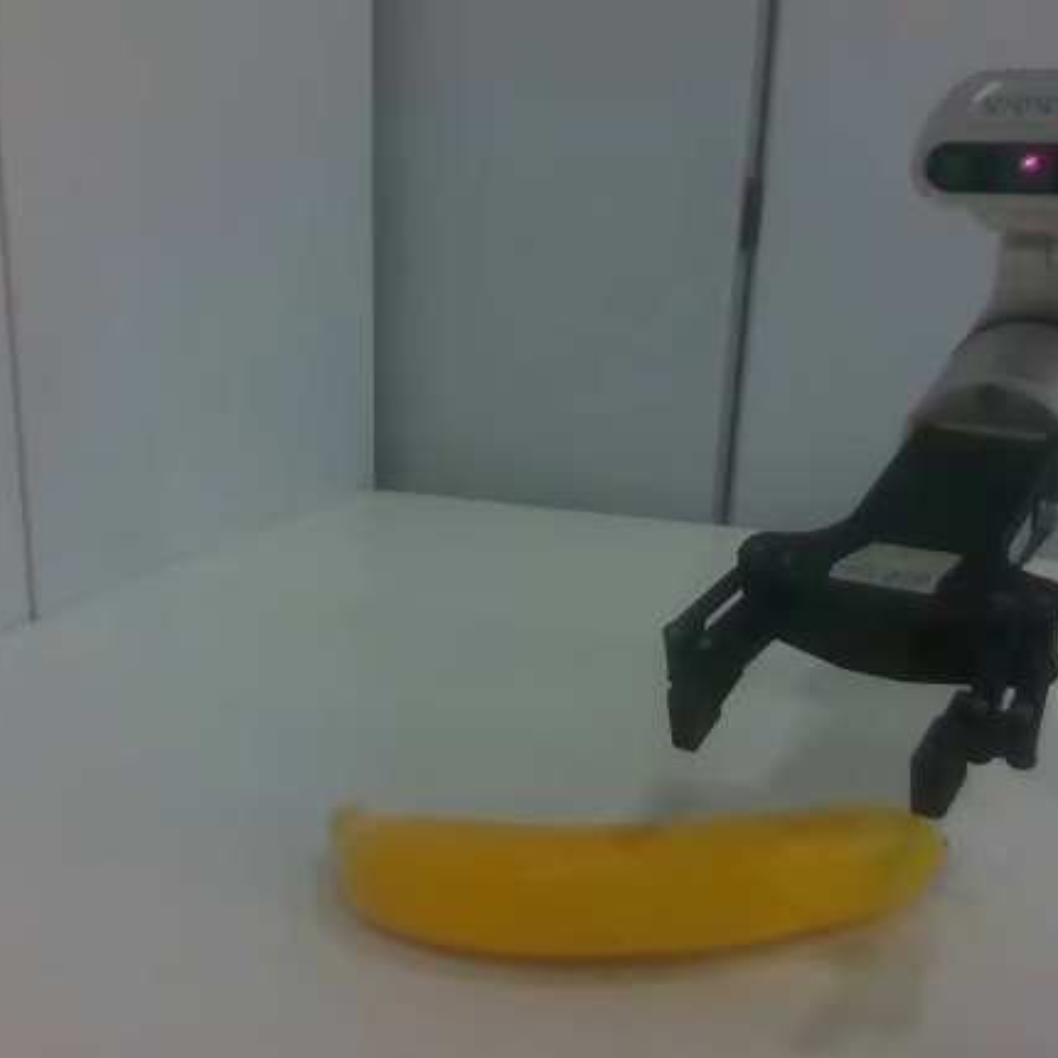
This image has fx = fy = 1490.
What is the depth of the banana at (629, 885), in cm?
46.0
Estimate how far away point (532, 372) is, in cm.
105.5
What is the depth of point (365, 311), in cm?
106.9
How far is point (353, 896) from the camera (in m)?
0.467
